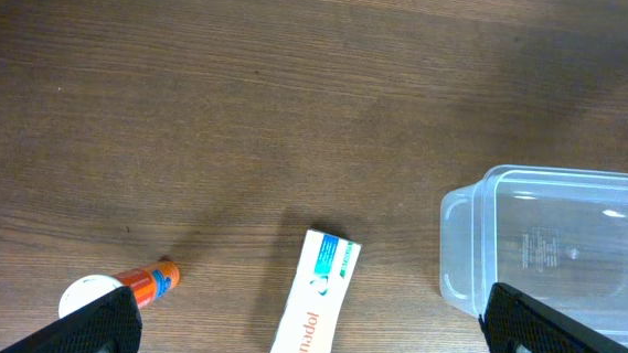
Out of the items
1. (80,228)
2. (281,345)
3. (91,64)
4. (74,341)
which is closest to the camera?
(74,341)

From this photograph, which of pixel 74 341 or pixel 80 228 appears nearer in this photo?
pixel 74 341

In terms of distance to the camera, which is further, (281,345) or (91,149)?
(91,149)

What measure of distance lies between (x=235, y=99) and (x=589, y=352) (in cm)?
34.1

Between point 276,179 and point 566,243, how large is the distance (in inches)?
12.33

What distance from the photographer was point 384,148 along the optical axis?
1.210ft

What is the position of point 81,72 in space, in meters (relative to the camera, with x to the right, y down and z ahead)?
(-0.225, -0.101, 0.345)

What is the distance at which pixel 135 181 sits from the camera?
0.334m

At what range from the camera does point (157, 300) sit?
12.60 inches

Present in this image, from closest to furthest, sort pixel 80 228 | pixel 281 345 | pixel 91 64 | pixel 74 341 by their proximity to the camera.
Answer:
pixel 74 341 → pixel 281 345 → pixel 80 228 → pixel 91 64

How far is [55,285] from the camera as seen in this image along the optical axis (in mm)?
312

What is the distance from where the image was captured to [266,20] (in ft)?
1.236

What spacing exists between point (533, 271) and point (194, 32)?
0.426 m

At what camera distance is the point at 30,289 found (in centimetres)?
30.9

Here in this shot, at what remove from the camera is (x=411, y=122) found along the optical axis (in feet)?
1.237

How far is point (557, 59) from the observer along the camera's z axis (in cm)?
41.2

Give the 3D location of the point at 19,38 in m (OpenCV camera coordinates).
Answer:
(-0.284, -0.133, 0.344)

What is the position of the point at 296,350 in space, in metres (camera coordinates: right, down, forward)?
(-0.015, 0.146, 0.299)

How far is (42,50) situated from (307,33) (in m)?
0.259

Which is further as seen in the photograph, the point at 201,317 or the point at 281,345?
the point at 201,317

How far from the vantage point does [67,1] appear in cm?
35.5

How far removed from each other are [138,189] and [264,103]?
0.476ft

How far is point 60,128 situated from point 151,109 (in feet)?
0.276
